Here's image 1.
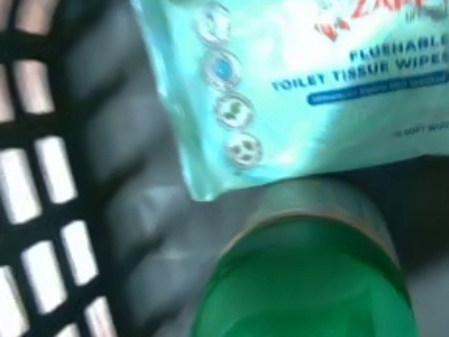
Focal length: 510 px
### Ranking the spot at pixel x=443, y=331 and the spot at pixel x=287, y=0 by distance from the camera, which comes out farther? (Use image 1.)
the spot at pixel x=443, y=331

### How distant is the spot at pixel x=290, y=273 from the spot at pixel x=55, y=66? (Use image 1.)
132 mm

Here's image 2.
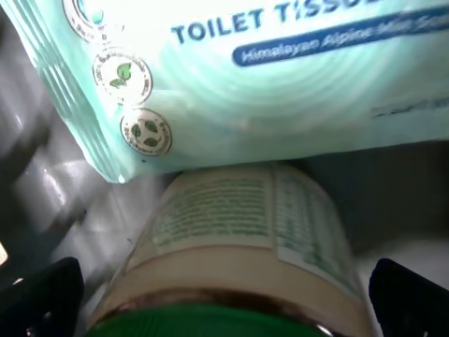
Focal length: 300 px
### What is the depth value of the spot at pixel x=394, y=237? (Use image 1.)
208 mm

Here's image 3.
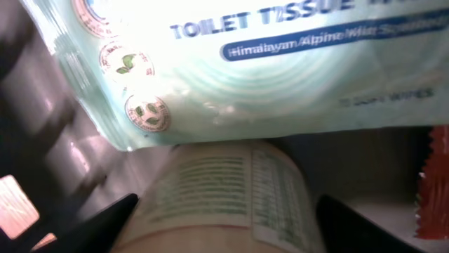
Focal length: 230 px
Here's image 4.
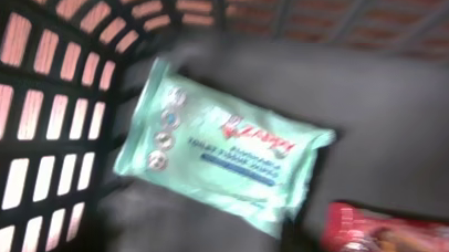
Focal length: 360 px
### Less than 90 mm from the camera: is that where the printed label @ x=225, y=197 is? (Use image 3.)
yep

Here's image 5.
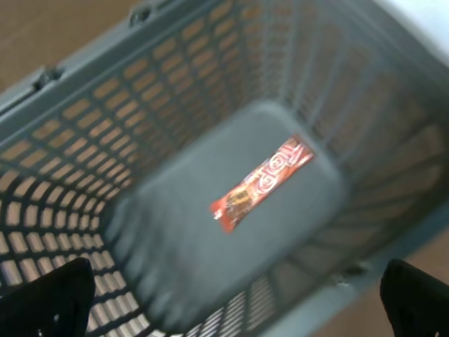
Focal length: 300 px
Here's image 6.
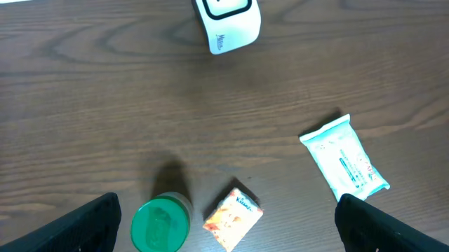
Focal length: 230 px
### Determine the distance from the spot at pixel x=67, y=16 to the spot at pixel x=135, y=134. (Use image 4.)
96 mm

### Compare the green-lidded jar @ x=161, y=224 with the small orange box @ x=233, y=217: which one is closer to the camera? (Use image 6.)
the green-lidded jar

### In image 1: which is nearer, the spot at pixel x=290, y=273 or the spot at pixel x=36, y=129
the spot at pixel x=290, y=273

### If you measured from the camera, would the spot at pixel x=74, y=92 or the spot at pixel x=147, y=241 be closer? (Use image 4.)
the spot at pixel x=74, y=92

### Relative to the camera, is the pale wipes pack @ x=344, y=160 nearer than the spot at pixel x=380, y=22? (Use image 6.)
yep

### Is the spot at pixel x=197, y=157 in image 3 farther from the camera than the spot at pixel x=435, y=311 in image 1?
nope

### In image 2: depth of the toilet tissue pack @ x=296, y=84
66 mm

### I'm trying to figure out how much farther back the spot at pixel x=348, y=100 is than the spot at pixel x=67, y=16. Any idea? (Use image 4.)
79 mm

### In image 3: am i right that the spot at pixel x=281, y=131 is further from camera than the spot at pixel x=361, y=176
nope

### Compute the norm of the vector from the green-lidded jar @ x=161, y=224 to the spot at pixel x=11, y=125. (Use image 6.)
293 mm

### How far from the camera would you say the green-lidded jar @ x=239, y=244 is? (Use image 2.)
60 mm

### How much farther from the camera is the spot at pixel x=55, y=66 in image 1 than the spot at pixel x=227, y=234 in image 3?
157 mm

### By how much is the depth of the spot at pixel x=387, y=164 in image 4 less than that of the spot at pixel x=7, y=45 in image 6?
116 mm

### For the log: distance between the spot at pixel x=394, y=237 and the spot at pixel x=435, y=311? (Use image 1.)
39 mm

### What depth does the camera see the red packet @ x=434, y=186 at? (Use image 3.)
83 mm

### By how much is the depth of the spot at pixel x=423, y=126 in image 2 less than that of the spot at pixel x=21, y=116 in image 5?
209 mm

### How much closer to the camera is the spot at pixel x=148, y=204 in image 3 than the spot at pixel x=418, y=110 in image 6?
327 mm

